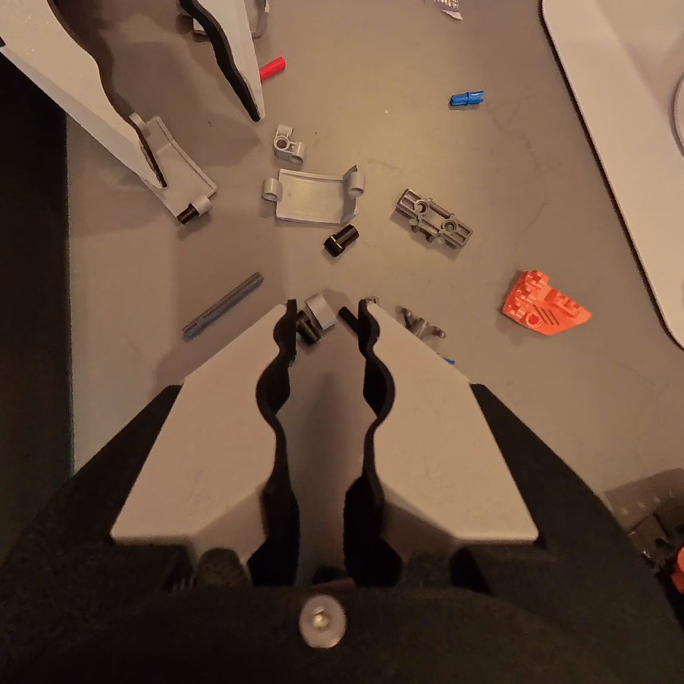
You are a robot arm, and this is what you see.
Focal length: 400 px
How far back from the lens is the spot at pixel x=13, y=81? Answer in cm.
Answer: 16.6 centimetres
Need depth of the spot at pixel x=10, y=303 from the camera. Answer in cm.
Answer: 15.5 centimetres
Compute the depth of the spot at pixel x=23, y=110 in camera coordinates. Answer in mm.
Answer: 167 millimetres
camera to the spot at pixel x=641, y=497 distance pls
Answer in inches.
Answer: 7.6 inches
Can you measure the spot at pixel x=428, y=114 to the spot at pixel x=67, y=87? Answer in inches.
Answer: 6.3 inches
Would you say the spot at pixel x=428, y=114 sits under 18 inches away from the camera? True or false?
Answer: true
